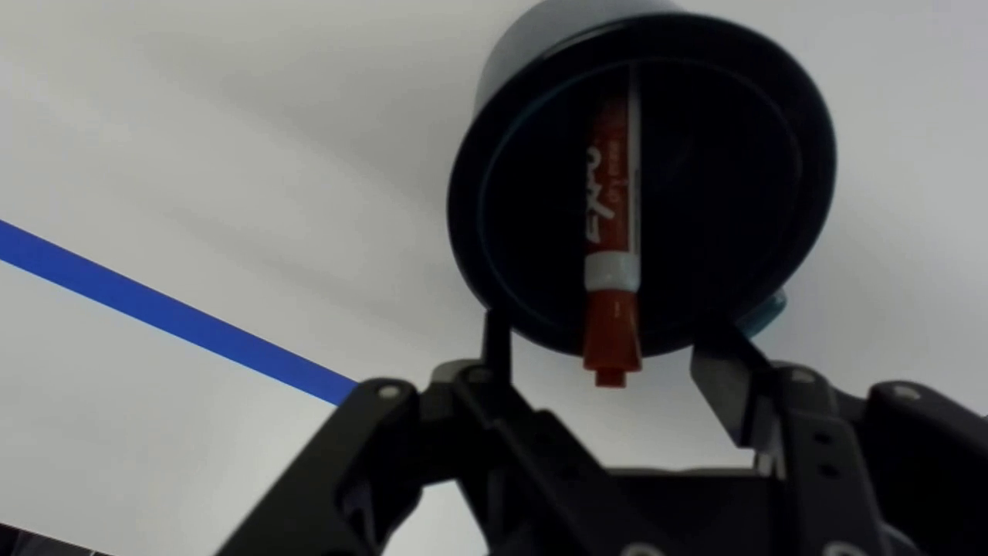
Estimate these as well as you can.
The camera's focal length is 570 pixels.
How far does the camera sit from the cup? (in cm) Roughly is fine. 14 centimetres
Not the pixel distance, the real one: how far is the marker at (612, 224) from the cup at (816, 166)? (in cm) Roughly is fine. 5 centimetres
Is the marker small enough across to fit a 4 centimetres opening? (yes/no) Yes
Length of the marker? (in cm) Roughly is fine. 8 centimetres
